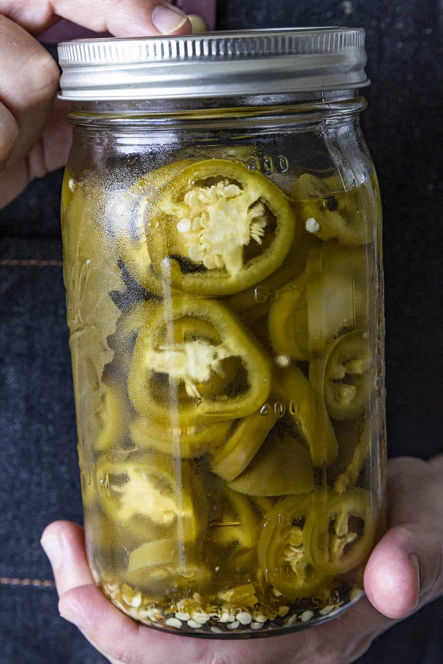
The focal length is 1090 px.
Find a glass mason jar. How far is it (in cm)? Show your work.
Pixel: (227, 325)
Edge pixels: (213, 37), (236, 637)
Span in pixels = √((236 − 213)² + (637 − 37)²) = 600 px
Real span ≈ 17.9 cm
Depth = focal length × real span / span in pixels = 1090 × 17.9 / 600 = 32.5 cm
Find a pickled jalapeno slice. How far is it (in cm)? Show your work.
Pixel: (218, 228)
Edge pixels: (148, 248), (290, 207)
Span in pixels = √((290 − 148)² + (248 − 207)²) = 148 px
Real span ≈ 4.2 cm
Depth = focal length × real span / span in pixels = 1090 × 4.2 / 148 = 30.9 cm
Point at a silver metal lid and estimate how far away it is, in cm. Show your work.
Pixel: (212, 64)
Edge pixels: (64, 72), (364, 56)
Span in pixels = √((364 − 64)² + (72 − 56)²) = 300 px
Real span ≈ 8.5 cm
Depth = focal length × real span / span in pixels = 1090 × 8.5 / 300 = 30.9 cm
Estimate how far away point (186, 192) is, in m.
0.308
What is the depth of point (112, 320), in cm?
33.1
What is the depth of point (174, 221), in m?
0.311
